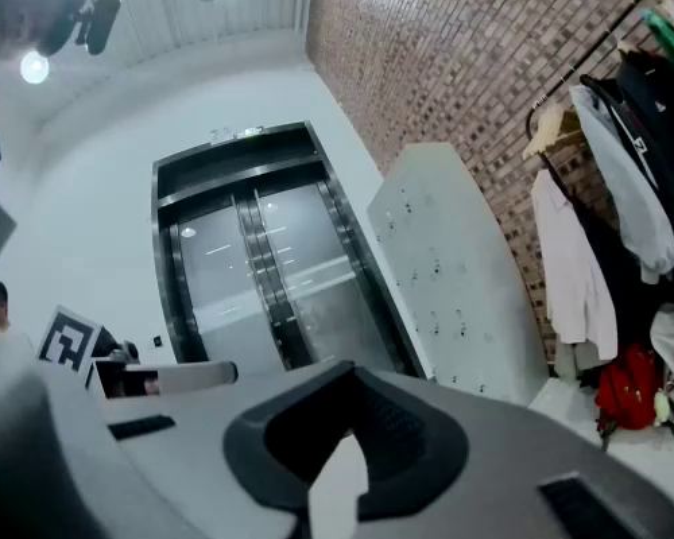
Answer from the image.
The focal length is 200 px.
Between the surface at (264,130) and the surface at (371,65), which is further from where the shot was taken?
The more distant is the surface at (264,130).
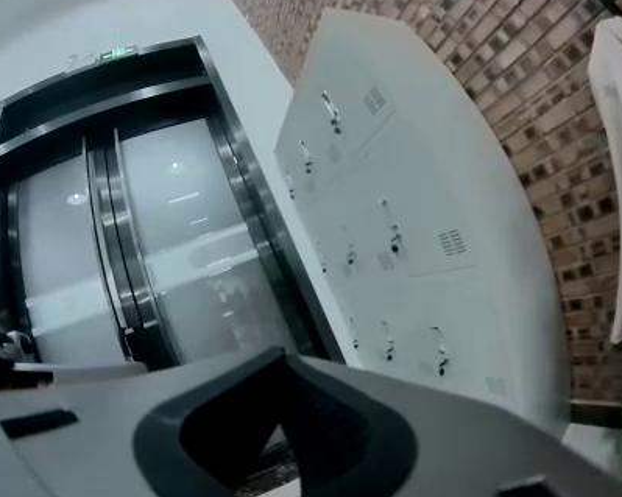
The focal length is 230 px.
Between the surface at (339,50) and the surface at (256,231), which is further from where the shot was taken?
The more distant is the surface at (256,231).
